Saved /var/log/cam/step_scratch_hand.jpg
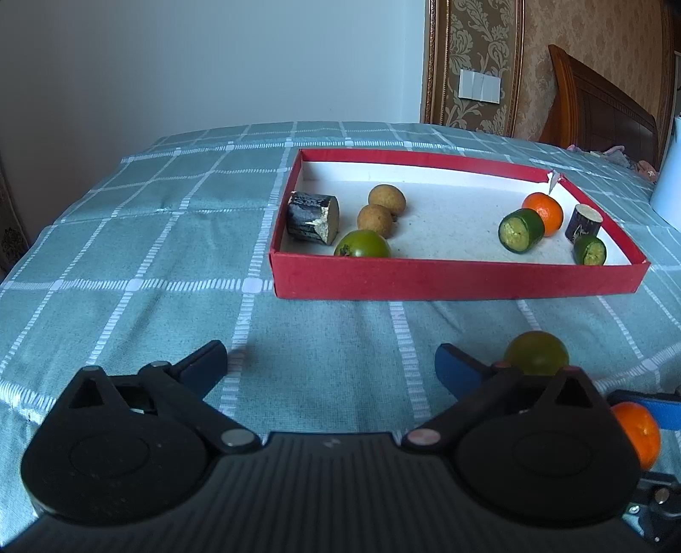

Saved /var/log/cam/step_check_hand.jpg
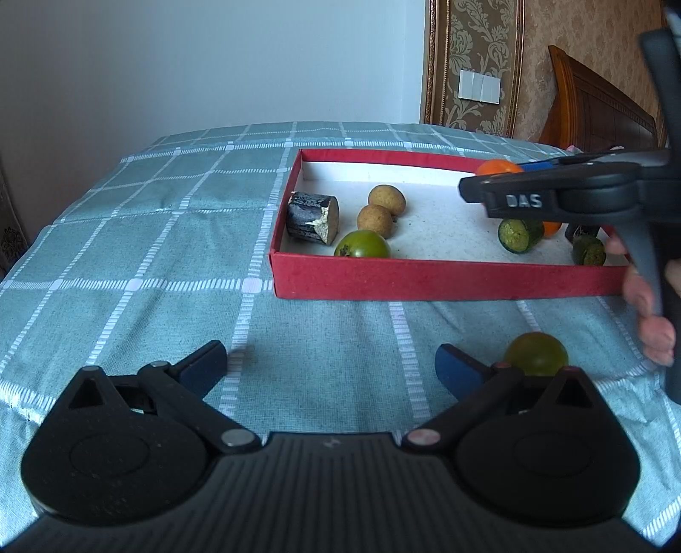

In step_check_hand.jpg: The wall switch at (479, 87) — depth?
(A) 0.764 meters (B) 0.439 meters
A
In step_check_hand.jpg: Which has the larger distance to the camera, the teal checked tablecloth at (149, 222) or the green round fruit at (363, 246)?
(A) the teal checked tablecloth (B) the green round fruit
A
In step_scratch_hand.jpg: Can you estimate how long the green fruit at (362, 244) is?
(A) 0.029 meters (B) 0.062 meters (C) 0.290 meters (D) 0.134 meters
A
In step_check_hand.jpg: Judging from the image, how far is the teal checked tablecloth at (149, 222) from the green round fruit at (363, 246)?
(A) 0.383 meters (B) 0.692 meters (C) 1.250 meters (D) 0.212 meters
D
